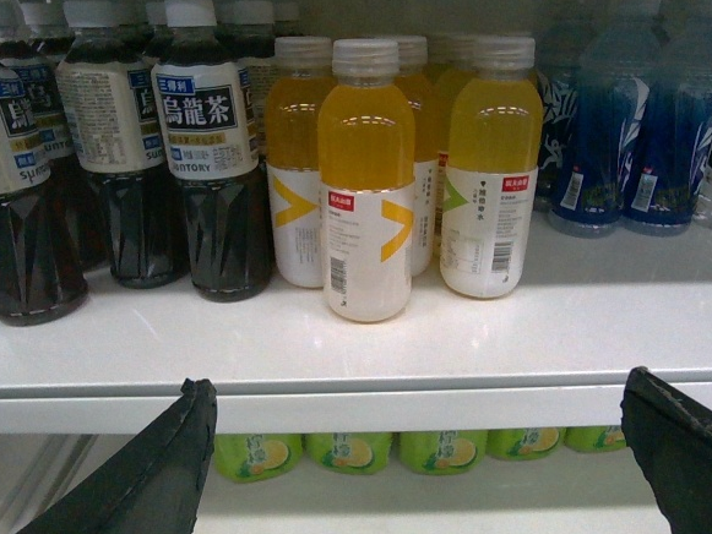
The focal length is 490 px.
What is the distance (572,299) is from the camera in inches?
14.88

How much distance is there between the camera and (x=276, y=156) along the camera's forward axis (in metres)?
0.356

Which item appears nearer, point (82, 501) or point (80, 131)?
point (82, 501)

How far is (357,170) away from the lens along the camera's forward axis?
308 mm

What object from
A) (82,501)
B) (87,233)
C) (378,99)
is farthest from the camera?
(87,233)

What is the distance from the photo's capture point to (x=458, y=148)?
1.132 feet

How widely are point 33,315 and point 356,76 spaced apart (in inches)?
11.14

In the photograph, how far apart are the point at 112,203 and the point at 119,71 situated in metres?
0.096

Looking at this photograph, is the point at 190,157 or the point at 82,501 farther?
the point at 190,157

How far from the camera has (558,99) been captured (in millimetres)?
494

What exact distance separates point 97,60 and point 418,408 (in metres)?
0.312

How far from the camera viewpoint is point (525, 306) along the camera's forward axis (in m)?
0.371

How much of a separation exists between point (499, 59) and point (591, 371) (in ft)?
0.695

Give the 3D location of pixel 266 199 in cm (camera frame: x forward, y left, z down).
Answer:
(38.3, 6.9, -5.2)

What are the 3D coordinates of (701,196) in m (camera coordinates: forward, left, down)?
(0.486, -0.352, -0.072)

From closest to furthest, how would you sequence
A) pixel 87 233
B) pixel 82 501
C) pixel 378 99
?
pixel 82 501 → pixel 378 99 → pixel 87 233

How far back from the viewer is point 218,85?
1.039 ft

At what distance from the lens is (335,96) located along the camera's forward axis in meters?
0.307

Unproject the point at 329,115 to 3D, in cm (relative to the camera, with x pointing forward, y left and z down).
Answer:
(30.9, 1.7, -9.4)

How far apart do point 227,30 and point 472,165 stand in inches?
8.11

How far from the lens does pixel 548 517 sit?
47.1 centimetres

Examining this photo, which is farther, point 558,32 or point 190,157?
point 558,32

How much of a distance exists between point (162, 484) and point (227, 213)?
29.8 cm
